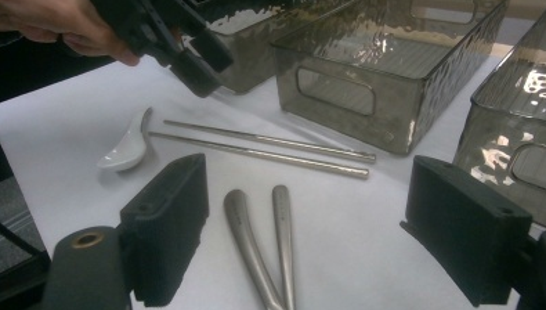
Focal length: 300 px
Q1. Tell me whether pixel [387, 94] is closer to the camera than pixel [306, 123]. Answer yes or no.
A1. Yes.

Q2. pixel [415, 139] vs pixel [485, 289], which is further away
A2. Pixel [415, 139].

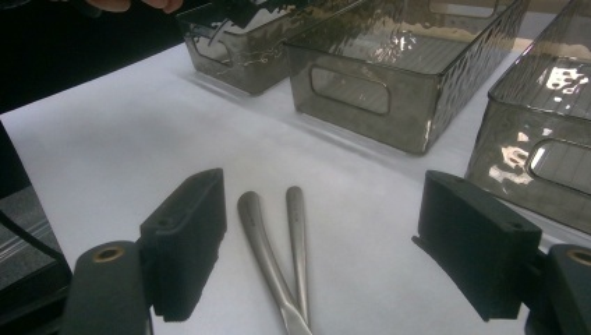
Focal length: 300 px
Q3. Tell me whether pixel [119, 88] is closer to the camera than pixel [435, 237]. Answer yes or no.
A3. No.

Q4. pixel [353, 105] vs pixel [506, 284], which is further away
A4. Pixel [353, 105].

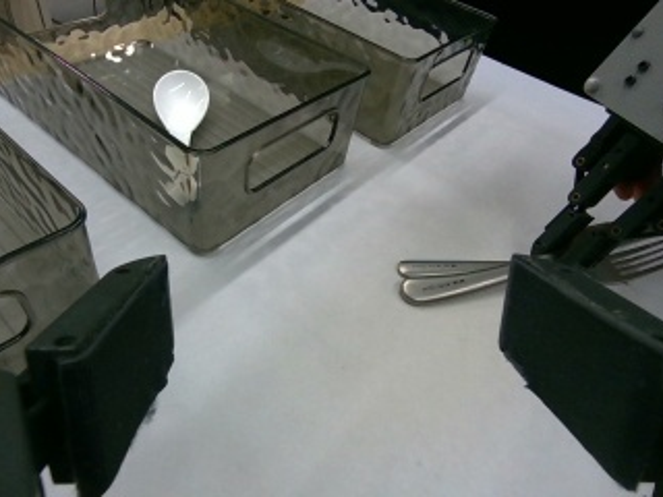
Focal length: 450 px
Q5. Tell me whether pixel [81, 127] is closer to the camera than pixel [266, 162]. Answer yes or no.
A5. Yes.

Q6. pixel [69, 249] vs pixel [94, 139], which is further away
A6. Pixel [94, 139].

